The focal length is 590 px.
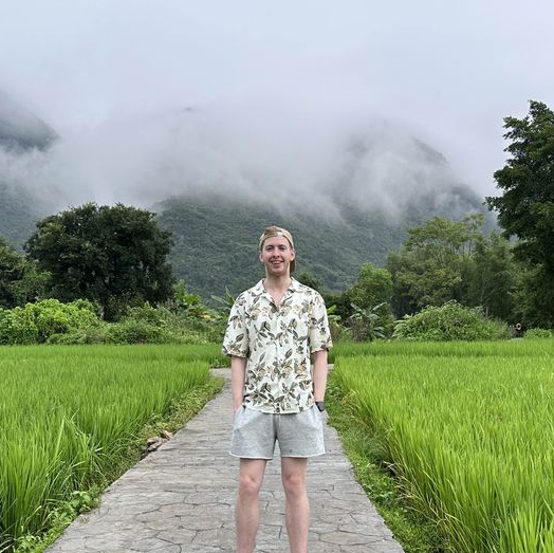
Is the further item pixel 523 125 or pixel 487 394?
pixel 523 125

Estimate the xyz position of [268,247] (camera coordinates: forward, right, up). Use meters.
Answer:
(2.53, -0.04, 0.12)

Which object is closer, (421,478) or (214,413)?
(421,478)

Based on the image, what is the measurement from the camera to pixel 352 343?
17969 millimetres

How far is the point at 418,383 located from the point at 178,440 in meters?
2.86

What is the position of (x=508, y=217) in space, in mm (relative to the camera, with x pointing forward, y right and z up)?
(26686, 10342, 2643)

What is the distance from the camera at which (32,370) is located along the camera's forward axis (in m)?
8.88

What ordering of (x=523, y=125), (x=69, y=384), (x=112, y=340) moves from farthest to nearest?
(x=523, y=125) > (x=112, y=340) > (x=69, y=384)

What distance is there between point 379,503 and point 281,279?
192 cm

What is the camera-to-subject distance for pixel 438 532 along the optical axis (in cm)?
303

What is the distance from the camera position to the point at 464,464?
114 inches

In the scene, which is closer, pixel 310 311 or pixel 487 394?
pixel 310 311

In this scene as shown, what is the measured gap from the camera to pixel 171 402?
279 inches

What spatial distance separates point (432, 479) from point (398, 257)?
178 ft

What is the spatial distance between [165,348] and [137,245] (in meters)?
21.0

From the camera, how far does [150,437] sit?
18.2 feet

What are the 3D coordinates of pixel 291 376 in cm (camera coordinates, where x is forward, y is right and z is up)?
(244, 6, -42)

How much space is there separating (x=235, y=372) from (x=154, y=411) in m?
4.01

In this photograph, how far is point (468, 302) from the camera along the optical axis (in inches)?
1810

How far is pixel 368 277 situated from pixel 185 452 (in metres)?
49.4

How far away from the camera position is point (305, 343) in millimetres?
2525

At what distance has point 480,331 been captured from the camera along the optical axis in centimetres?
2025

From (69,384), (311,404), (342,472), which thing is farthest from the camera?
(69,384)
